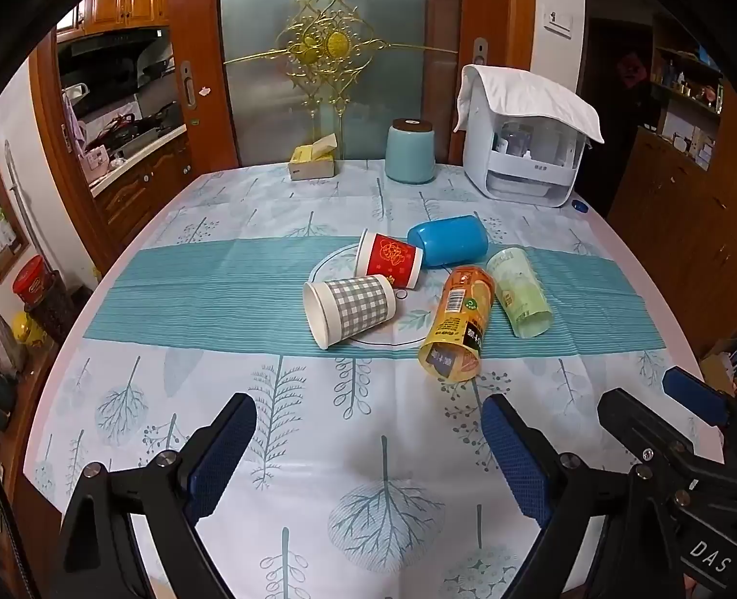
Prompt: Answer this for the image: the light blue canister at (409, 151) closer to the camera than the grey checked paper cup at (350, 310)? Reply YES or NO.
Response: NO.

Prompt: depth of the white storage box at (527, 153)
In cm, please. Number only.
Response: 50.7

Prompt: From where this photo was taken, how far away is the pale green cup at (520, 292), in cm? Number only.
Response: 32.0

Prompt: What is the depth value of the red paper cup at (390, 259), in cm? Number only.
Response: 35.5

